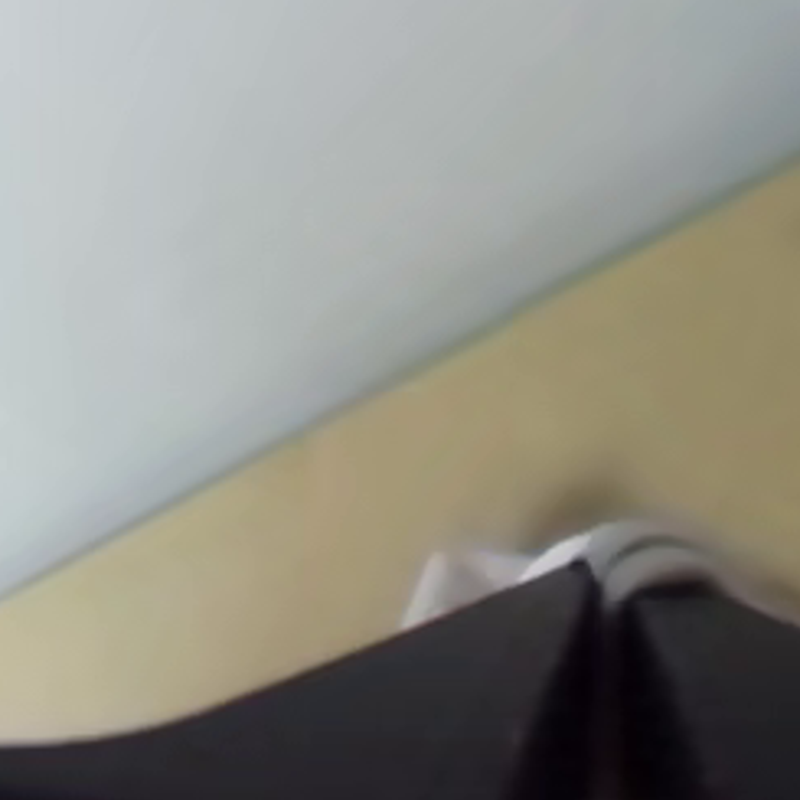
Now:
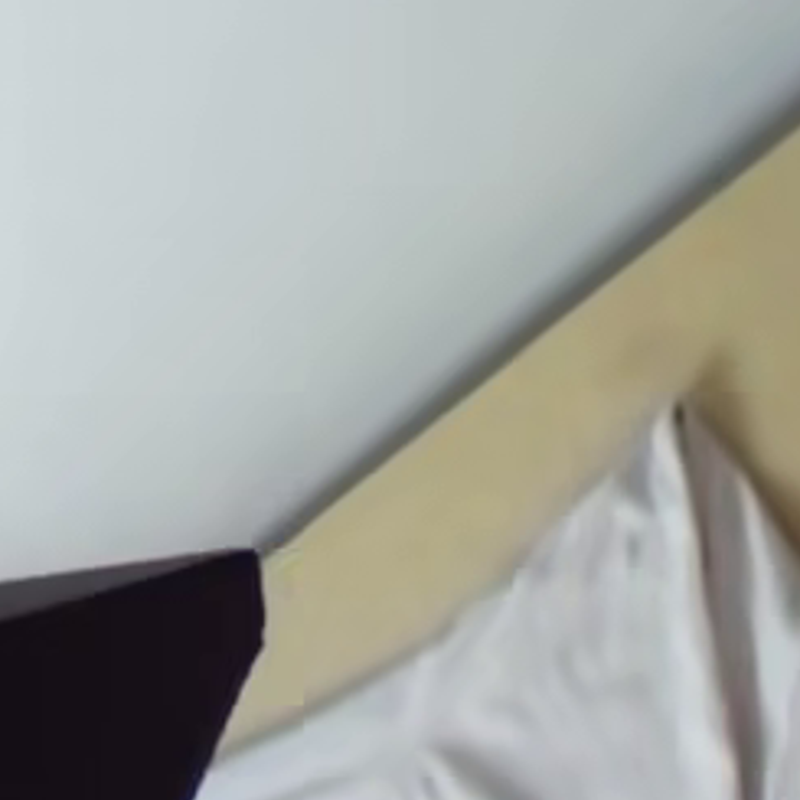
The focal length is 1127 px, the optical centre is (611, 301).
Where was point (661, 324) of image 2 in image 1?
out of view
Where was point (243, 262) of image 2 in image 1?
[495, 51]
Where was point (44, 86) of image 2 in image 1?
out of view
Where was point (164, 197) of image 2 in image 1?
out of view
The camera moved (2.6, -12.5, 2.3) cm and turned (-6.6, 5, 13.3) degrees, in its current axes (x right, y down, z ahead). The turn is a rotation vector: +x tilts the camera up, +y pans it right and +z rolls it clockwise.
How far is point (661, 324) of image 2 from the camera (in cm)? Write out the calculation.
Same point in image 1: out of view, so can't triangulate
Estimated depth ≈ 43.7 cm
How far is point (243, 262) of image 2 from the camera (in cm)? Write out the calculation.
Same point in image 1: (495, 51)
Lens distortion: too large to triangulate
Estimated depth ≈ 42.6 cm
